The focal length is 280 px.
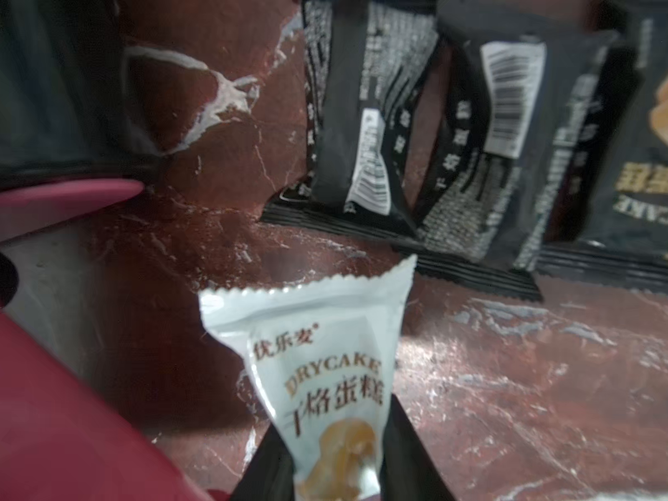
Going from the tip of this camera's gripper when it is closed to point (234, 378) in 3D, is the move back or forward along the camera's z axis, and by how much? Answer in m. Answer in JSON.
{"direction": "forward", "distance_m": 0.046}

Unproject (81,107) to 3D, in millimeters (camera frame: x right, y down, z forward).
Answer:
(-73, -38, 82)

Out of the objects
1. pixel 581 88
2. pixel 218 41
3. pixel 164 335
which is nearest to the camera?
pixel 581 88

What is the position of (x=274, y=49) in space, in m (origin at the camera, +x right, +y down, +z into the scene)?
(-0.022, -0.071, 0.105)

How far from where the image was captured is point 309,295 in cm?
7.0

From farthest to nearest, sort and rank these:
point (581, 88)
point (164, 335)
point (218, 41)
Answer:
point (164, 335) > point (218, 41) > point (581, 88)

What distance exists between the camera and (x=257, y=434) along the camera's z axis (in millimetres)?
147

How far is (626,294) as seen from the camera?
0.101m

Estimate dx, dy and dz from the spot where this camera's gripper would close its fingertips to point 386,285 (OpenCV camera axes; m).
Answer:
(0.012, -0.041, -0.023)

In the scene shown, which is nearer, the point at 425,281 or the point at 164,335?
the point at 425,281

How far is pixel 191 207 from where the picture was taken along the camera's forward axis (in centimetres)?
12.6

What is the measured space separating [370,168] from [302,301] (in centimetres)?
3.8

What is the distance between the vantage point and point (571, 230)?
8.9 cm

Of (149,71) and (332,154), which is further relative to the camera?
(149,71)

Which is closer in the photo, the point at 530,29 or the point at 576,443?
the point at 530,29

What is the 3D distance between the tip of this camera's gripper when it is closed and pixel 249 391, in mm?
66

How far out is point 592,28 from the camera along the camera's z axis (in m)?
0.088

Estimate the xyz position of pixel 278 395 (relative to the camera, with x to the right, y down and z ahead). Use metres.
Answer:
(-0.013, 0.033, 0.069)

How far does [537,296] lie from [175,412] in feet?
0.585

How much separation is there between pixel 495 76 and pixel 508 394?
0.113 metres

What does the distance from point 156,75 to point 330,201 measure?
0.308 feet

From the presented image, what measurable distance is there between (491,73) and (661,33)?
49 millimetres

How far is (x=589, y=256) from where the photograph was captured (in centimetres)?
8.9

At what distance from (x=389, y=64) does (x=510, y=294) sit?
3.08 inches

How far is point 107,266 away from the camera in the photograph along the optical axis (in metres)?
0.139

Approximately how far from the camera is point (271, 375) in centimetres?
6.8

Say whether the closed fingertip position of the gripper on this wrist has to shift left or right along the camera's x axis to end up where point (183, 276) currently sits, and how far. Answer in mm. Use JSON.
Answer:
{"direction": "left", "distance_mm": 73}
